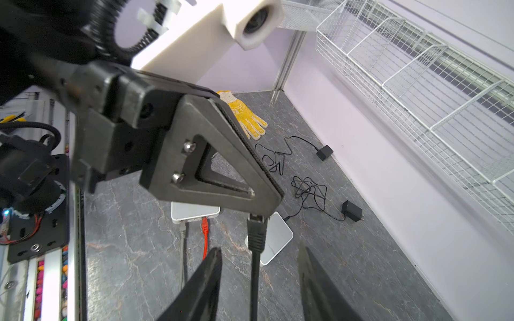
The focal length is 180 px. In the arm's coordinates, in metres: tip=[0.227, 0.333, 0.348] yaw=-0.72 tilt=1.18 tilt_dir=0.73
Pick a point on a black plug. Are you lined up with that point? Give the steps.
Black plug: pixel (256, 227)
Going straight down, the gripper lands at: (209, 298)
Error right in the image ≈ 0.004 m
Error up in the image ≈ 0.021 m
Image right, in the arm's axes = (cos(yaw), sin(yaw)) = (cos(-0.72), sin(-0.72)) = (0.752, -0.659)
Image up, in the arm's axes = (-sin(yaw), cos(yaw)) = (0.659, 0.752)
Move = error right × image right + error up × image up = 0.004 × (0.752, -0.659) + 0.021 × (0.659, 0.752) = (0.017, 0.013) m
Goal = tip + move = (0.227, 0.333) + (0.017, 0.013) = (0.244, 0.346) m
Distance to move = √(0.017² + 0.013²) = 0.021 m
Lined up (within 0.02 m)? 0.021 ≥ 0.02, so no
